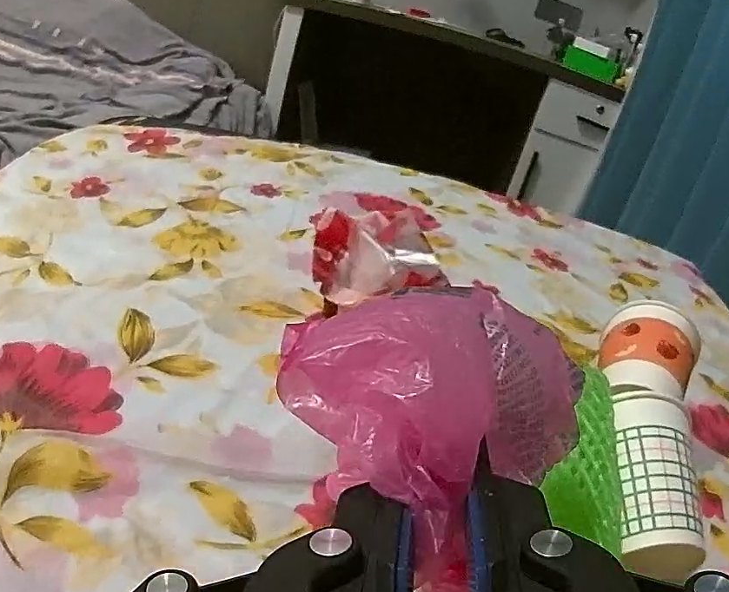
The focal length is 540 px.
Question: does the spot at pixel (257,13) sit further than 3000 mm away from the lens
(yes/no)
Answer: No

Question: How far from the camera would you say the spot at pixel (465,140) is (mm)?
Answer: 1513 mm

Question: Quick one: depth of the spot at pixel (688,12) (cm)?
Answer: 95 cm

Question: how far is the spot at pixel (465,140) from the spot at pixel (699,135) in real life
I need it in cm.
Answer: 75 cm

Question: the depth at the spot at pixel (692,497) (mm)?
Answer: 188 mm

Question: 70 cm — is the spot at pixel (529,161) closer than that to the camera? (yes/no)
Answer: No

